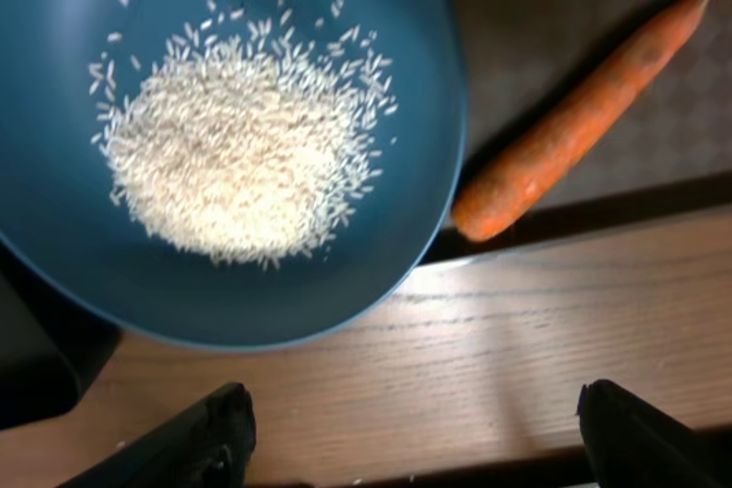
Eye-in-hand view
In the frame, are the gripper jaws left or right of the brown serving tray near (731, 135)?
(1) right
(2) left
2
To put the big dark-blue bowl near (237, 307) at the brown serving tray near (731, 135), which way in the frame must it move? Choose up or down.
(1) down
(2) up
2
Hey, is the big dark-blue bowl near (237, 307) off to the right of your fingertips?
(1) No
(2) Yes
1
Moving forward 200mm, would the gripper's fingertips go farther than the big dark-blue bowl near (237, 307)?
(1) No
(2) Yes
2
Would advancing the gripper 200mm along its pointing direction carry the fingertips beyond the point level with the brown serving tray near (731, 135)?
(1) Yes
(2) No
1
